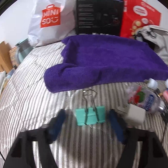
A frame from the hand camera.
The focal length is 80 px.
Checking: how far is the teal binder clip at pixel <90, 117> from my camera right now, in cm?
approx. 10.6 cm
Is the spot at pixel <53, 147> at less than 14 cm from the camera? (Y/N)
Y
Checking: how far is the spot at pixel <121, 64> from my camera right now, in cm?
approx. 18.9 cm
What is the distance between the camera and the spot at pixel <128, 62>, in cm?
approx. 19.6 cm
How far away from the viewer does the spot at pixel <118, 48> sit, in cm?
approx. 24.9 cm
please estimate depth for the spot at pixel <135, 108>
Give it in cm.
approx. 9.2 cm
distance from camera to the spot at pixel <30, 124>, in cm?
approx. 10.5 cm
